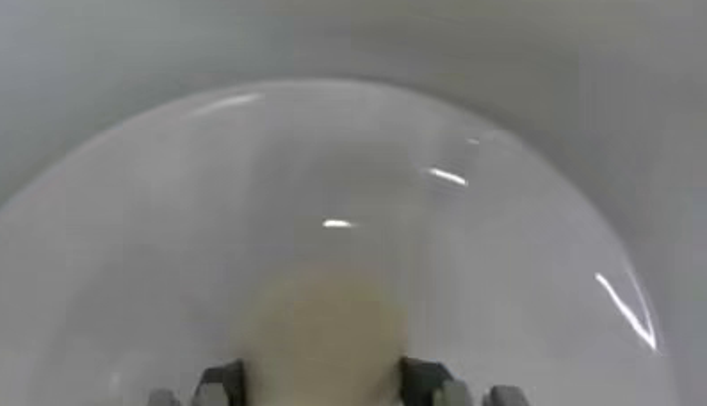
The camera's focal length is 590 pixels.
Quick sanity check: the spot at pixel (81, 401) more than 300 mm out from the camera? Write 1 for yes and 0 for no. 0
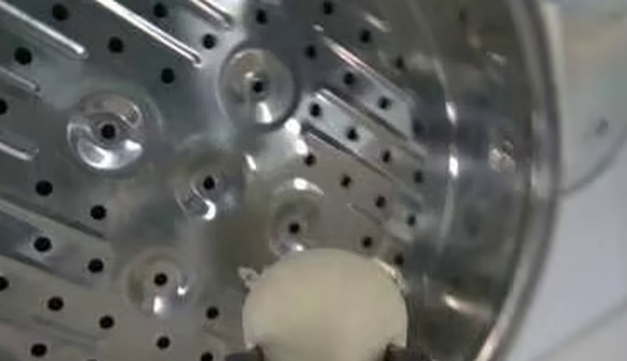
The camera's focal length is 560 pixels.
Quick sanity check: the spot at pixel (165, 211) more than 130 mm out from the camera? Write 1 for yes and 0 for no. 1
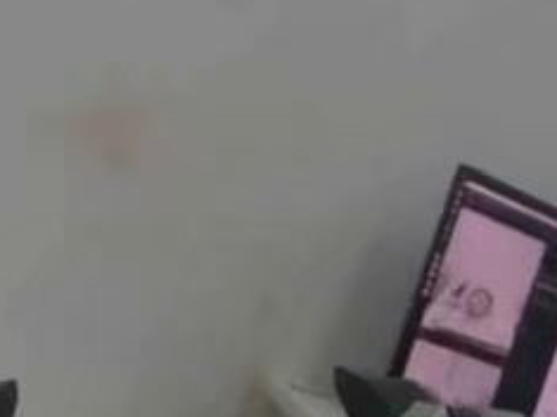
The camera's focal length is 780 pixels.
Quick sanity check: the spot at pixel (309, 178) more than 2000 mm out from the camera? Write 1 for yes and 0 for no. 0
